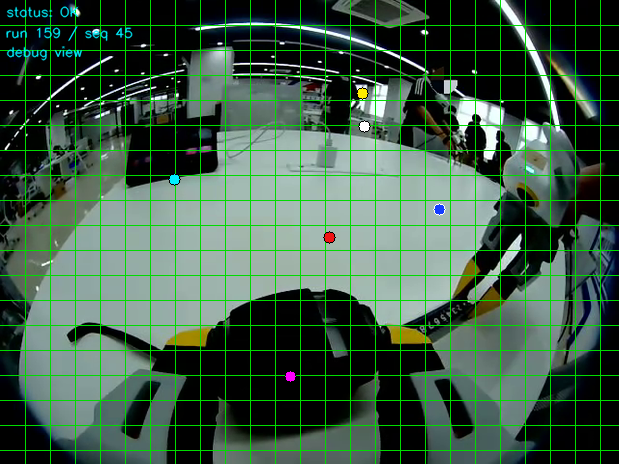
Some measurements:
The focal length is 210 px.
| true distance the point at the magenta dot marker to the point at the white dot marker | 4.4 metres |
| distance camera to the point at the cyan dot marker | 0.4 metres |
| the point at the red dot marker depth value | 0.3 metres |
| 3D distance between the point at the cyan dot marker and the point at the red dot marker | 0.4 metres |
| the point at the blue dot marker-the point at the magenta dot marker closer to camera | the point at the magenta dot marker |
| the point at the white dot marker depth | 3.6 metres |
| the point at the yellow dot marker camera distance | 5.0 metres |
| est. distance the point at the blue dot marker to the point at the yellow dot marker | 6.5 metres |
